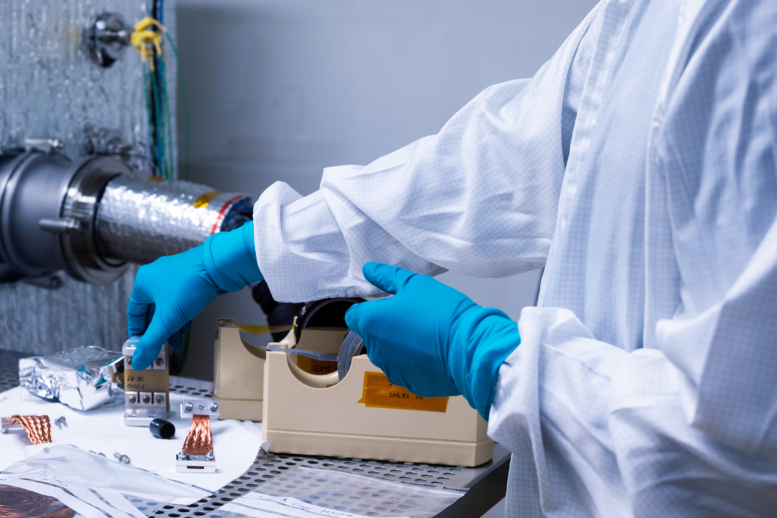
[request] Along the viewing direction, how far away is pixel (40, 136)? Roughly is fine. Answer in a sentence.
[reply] In this image, the depth of pixel (40, 136) is roughly 2.2 m.
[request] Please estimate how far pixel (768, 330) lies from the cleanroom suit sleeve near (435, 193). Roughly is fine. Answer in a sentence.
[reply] In the real scene, pixel (768, 330) and the cleanroom suit sleeve near (435, 193) are separated by 0.5 m, point to point.
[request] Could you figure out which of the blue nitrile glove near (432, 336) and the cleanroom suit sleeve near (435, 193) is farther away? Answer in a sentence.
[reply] Out of the blue nitrile glove near (432, 336) and the cleanroom suit sleeve near (435, 193), the one further from the camera is the cleanroom suit sleeve.
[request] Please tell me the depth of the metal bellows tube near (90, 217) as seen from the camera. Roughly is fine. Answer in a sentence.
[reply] The metal bellows tube near (90, 217) lies at roughly 2.0 m from the camera.
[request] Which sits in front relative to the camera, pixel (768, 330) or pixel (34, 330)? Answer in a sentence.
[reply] Measured from the camera, the closer of pixel (768, 330) and pixel (34, 330) is pixel (768, 330).
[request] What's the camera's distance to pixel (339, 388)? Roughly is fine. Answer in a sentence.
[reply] The distance between the lens and pixel (339, 388) is 1.6 m.
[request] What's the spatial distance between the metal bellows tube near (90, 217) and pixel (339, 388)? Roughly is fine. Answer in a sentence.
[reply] The direct distance between the metal bellows tube near (90, 217) and pixel (339, 388) works out to 0.6 m.
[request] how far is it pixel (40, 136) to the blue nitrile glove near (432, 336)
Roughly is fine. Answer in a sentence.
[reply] The segment joining pixel (40, 136) and the blue nitrile glove near (432, 336) has a length of 1.0 m.
